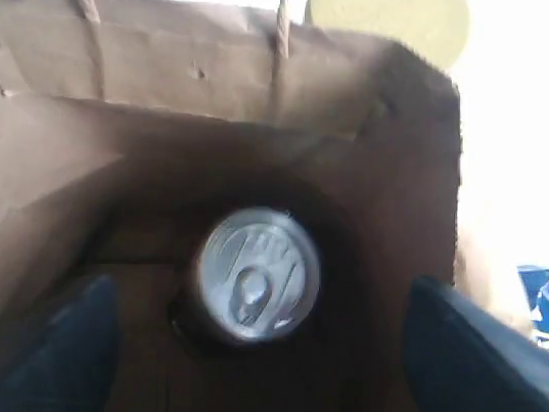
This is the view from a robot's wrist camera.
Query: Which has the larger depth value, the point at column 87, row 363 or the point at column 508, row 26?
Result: Farther: the point at column 508, row 26
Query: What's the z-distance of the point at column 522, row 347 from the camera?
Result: About 3.4 inches from the camera.
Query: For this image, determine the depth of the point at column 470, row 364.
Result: The point at column 470, row 364 sits about 3.3 inches away.
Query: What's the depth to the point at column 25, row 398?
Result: I'd say 2.7 inches.
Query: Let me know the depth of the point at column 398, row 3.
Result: Maybe 11.2 inches.
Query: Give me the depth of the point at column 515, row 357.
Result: Maybe 3.2 inches.
